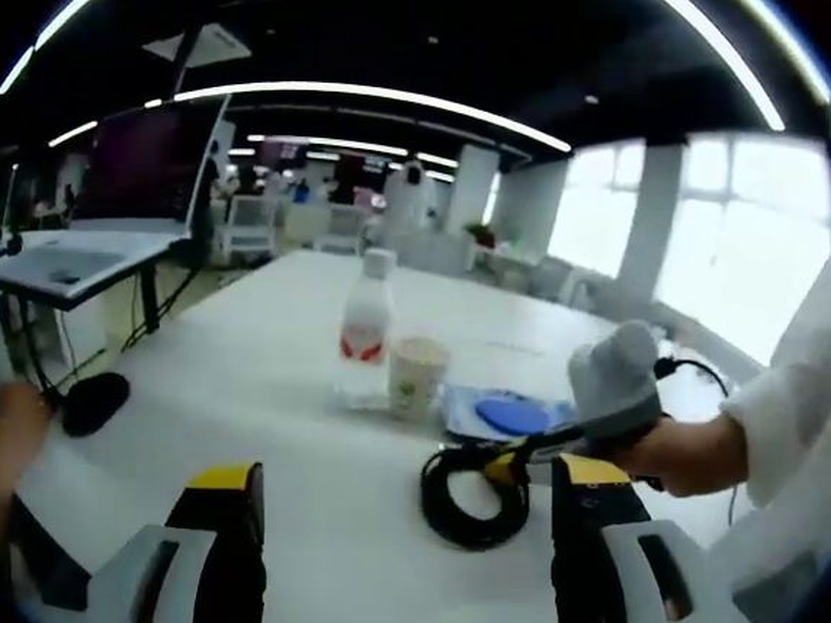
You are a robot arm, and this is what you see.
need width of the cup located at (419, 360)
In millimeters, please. 57 millimeters
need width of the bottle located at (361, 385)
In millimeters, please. 49 millimeters
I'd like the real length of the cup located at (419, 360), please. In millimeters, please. 98 millimeters
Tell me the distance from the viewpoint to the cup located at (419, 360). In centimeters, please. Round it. 34 centimeters
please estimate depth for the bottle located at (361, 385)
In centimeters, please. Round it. 34 centimeters
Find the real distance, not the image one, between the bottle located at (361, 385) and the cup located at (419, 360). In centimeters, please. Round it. 7 centimeters
